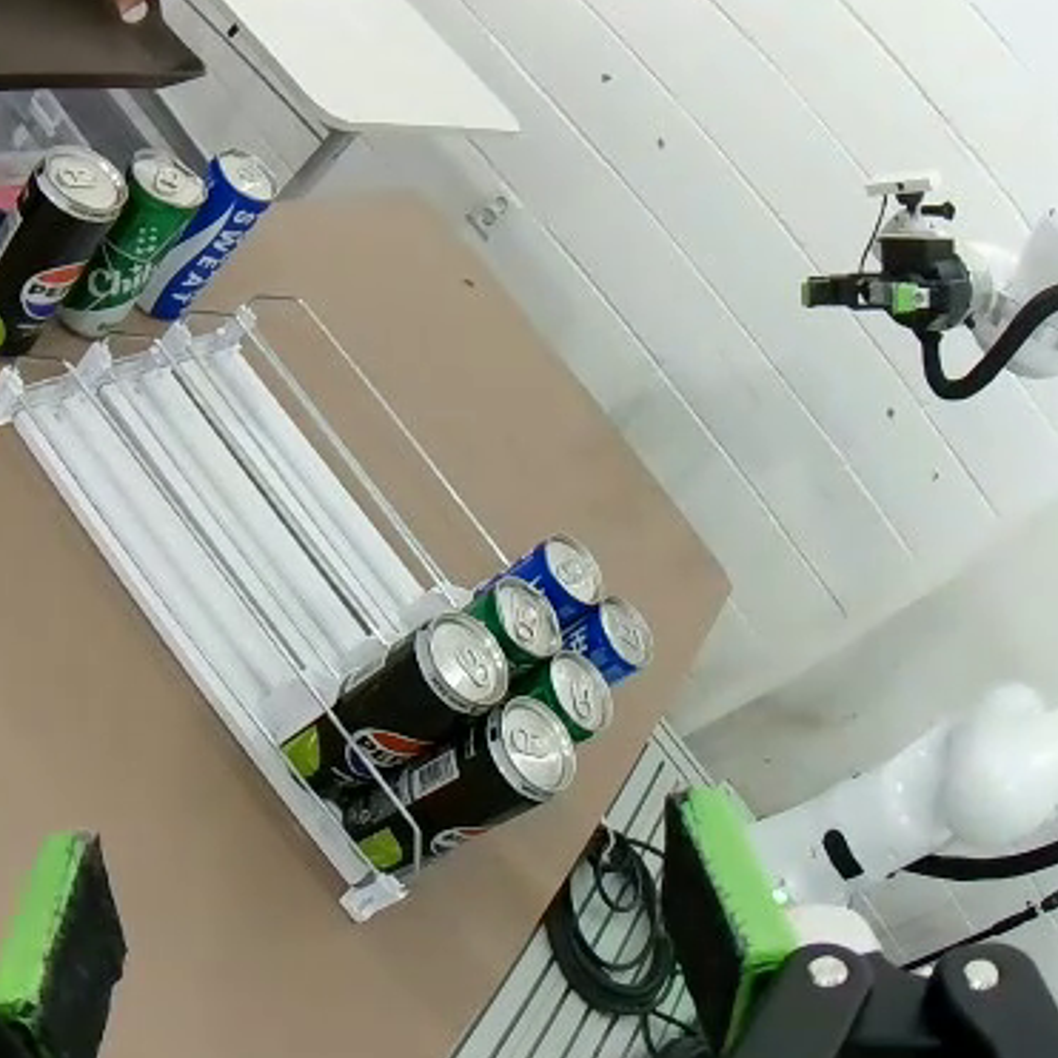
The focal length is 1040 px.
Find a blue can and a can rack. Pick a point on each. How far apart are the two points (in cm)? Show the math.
Blue can: at (563, 568), depth ~ 63.5 cm
Can rack: at (278, 577), depth ~ 66.6 cm
Offset in the image plane ~ 18.1 cm
Depth offset = 66.6 - 63.5 = 3.1 cm
Straight-line distance = sqrt(offset in the image plane**2 + depth offset**2) = sqrt(18.1**2 + 3.1**2) = 18.4 cm
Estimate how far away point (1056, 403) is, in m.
1.680
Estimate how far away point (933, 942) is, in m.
2.052
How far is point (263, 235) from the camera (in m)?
0.886
